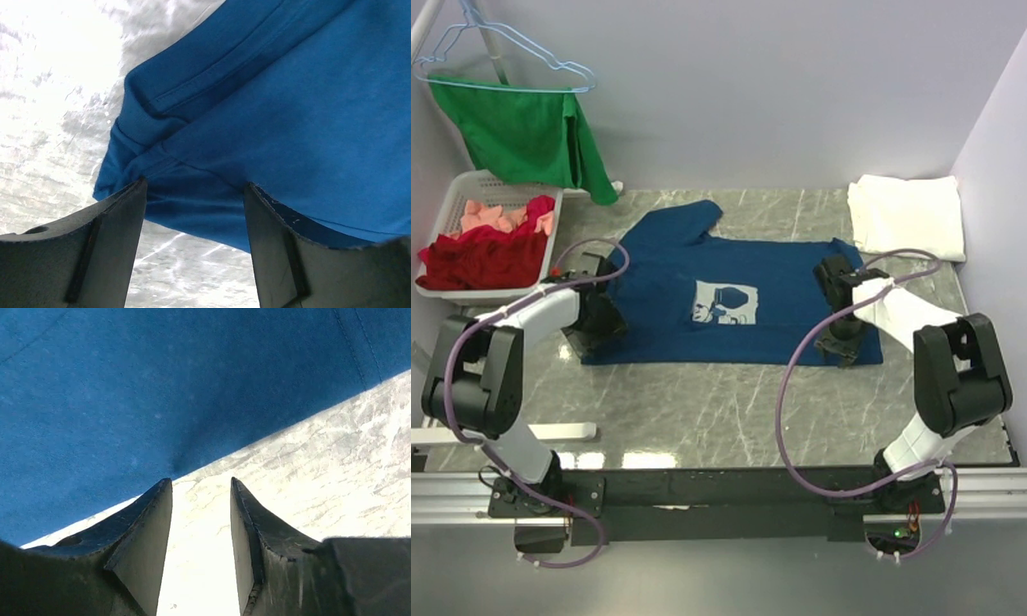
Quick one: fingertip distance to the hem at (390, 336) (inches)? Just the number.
4.1
